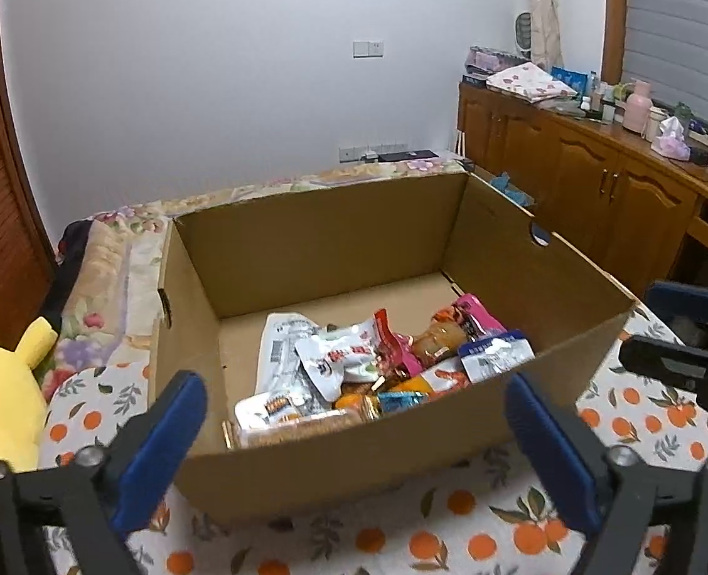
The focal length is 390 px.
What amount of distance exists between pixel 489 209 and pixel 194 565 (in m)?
0.40

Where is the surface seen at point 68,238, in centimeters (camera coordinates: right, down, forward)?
(-84.4, -13.1, 90.4)

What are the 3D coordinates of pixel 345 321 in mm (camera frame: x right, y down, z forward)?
(-9, 35, 388)

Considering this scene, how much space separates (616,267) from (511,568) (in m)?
1.50

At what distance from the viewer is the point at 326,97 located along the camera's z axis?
72.98 inches

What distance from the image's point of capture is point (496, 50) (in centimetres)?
192.3

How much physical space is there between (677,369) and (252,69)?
1.99 m

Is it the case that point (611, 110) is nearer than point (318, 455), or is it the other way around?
point (318, 455)

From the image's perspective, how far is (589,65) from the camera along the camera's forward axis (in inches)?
57.83

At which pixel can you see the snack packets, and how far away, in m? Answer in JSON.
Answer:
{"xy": [372, 371], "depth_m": 0.309}

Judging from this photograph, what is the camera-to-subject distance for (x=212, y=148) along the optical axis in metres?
1.82

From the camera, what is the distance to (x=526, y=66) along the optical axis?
1630mm

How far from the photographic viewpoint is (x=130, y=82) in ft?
4.75

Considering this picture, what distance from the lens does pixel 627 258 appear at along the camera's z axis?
48.78 inches

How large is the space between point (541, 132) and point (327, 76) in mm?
1109

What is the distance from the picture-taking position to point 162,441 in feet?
0.26

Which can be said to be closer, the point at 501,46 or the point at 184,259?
the point at 184,259

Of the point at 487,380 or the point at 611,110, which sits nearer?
the point at 487,380
